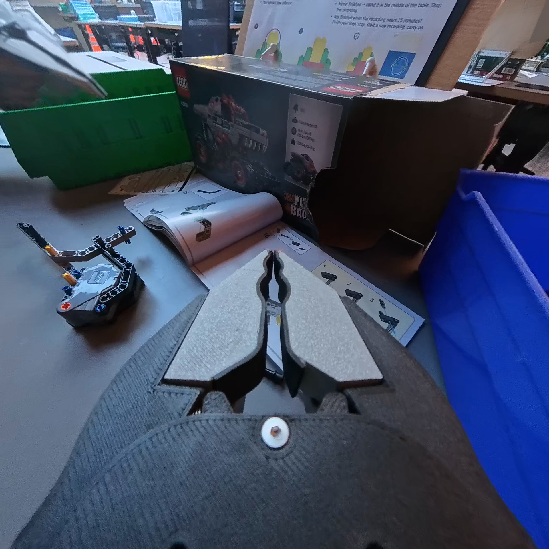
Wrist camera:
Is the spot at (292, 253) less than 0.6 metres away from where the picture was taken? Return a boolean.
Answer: true
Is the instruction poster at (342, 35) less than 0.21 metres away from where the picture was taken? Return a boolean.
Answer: false
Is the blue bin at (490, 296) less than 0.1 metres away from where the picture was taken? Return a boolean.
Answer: false
